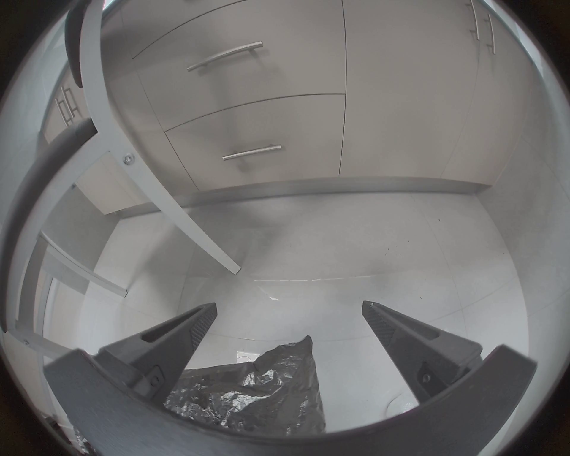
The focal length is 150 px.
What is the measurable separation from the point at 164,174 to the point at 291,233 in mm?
464

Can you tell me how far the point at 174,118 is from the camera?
0.904 ft

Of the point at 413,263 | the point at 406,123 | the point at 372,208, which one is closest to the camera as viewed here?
the point at 406,123

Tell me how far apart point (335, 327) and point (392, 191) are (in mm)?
512

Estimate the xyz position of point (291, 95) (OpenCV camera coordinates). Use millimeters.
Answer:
(16, -270, 253)

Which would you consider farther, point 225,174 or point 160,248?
point 160,248

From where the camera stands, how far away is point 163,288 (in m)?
0.40

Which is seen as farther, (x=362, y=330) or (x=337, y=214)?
(x=337, y=214)

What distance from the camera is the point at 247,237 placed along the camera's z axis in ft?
1.56

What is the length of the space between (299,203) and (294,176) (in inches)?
4.97

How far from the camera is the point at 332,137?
322 mm

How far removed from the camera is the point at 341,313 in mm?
310

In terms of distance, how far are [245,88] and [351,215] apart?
44.5cm

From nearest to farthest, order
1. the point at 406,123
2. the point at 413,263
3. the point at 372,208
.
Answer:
1. the point at 406,123
2. the point at 413,263
3. the point at 372,208

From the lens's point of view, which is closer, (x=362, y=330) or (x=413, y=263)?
(x=362, y=330)

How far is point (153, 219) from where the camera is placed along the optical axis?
24.31 inches

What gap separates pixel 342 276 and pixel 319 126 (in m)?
0.36

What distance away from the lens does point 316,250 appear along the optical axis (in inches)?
16.31

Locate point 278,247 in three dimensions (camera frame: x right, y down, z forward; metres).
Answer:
(-0.015, 0.054, 0.437)

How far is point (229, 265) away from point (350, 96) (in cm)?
47.1

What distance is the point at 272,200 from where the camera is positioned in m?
0.56

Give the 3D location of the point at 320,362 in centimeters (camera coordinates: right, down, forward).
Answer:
(7.5, 28.1, 25.4)

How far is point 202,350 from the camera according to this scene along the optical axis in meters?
0.29
